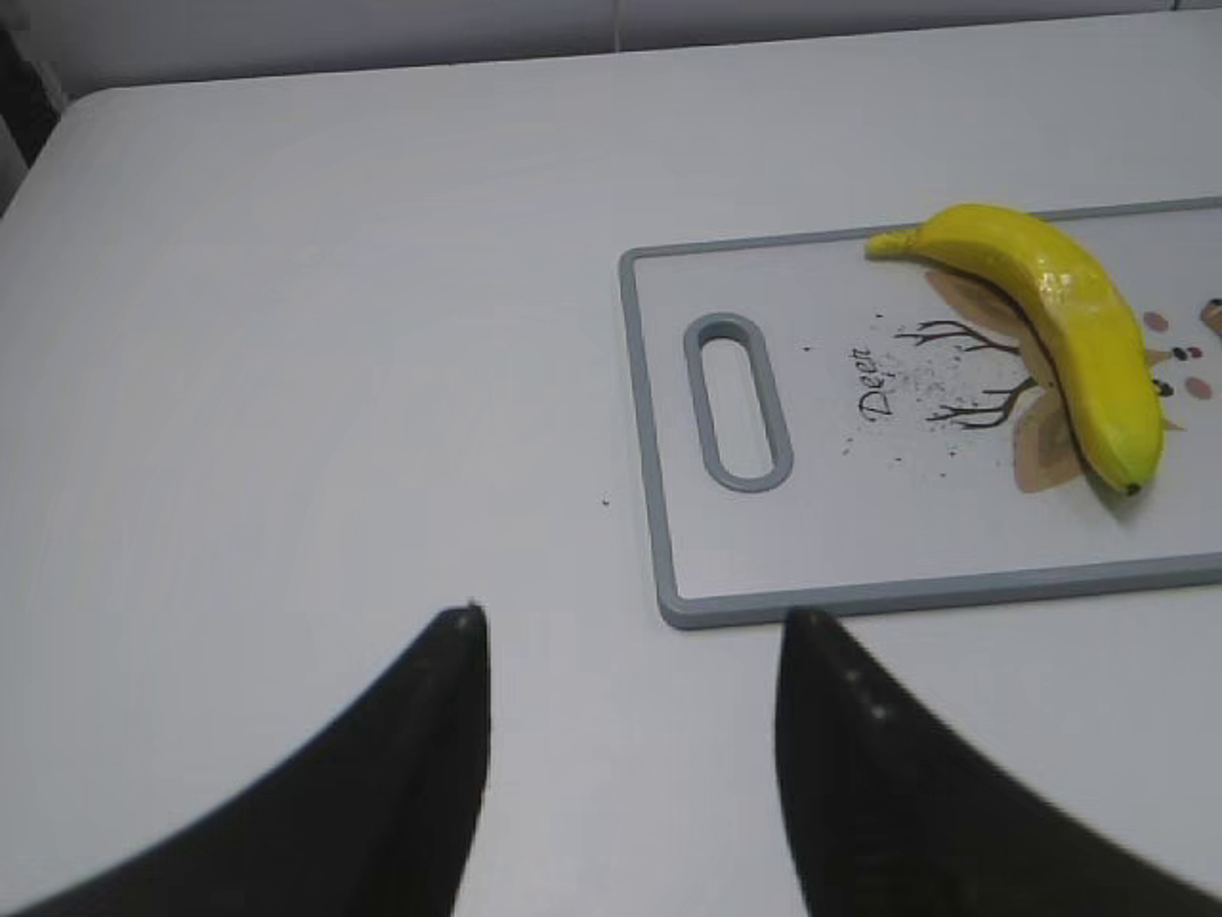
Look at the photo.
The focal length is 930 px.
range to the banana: 42.6 cm.
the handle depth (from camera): 47.3 cm.
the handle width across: 3.9 cm.
